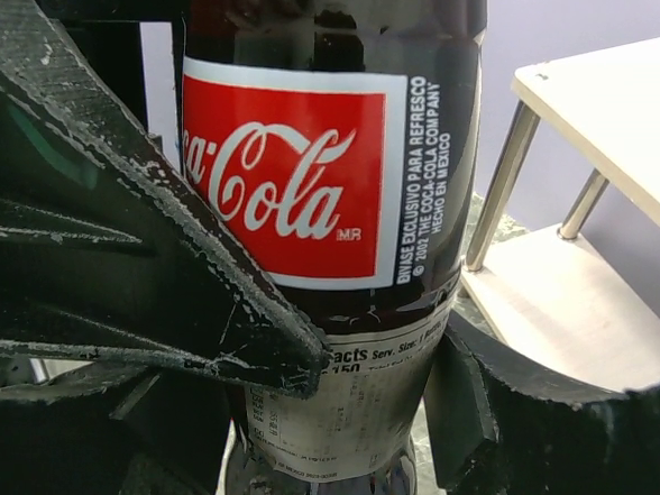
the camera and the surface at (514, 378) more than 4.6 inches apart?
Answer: nope
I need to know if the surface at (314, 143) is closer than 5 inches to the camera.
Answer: yep
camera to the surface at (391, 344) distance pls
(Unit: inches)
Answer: The depth is 3 inches.
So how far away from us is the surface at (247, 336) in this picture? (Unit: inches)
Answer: I'd estimate 3 inches.
